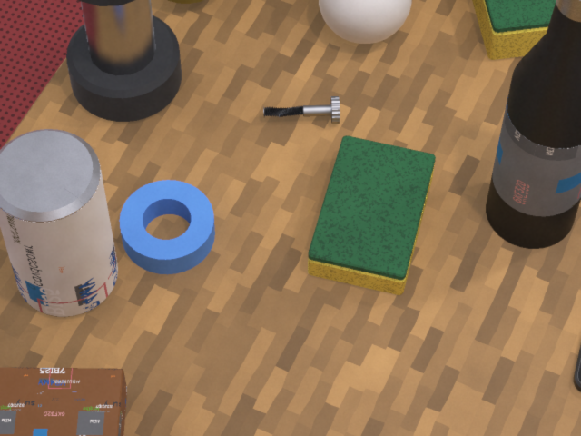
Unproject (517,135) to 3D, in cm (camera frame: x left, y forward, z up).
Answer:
(-13.8, 92.4, 5.0)

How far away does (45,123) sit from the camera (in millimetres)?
1064

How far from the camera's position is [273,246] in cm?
101.1

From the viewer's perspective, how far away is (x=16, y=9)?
80.20 inches

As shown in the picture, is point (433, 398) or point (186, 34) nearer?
point (433, 398)

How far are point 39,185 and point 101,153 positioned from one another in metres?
0.164

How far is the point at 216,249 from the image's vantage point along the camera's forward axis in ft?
3.313

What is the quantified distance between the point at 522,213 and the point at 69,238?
291 mm

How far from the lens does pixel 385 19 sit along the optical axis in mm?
1061

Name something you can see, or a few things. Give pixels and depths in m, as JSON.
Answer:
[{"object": "bolt", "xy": [309, 111], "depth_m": 1.056}, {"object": "can", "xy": [56, 222], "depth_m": 0.885}]

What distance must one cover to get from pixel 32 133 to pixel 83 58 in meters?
0.154

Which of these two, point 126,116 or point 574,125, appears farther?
point 126,116

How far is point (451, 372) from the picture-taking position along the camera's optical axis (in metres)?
0.961

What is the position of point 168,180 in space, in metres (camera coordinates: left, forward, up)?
(0.081, 1.016, 0.025)

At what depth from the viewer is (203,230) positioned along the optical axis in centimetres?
99.5

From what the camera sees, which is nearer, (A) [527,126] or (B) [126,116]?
(A) [527,126]

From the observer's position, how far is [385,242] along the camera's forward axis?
98.2 centimetres

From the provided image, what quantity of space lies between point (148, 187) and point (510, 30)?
0.911 ft
